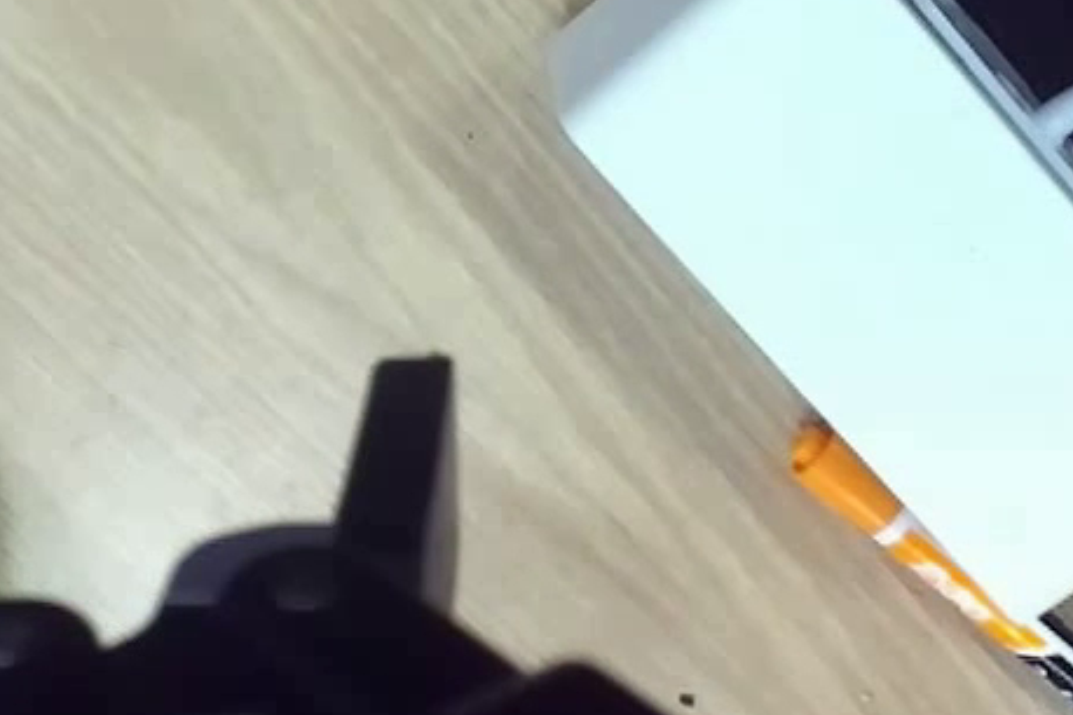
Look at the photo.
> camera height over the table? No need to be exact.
It's 420 millimeters up.
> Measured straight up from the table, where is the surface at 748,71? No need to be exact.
It's 54 millimeters up.
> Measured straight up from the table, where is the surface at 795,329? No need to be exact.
Its height is 52 millimeters.
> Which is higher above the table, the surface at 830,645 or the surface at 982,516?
It's the surface at 982,516.
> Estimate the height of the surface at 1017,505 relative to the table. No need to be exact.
It's 52 millimeters up.
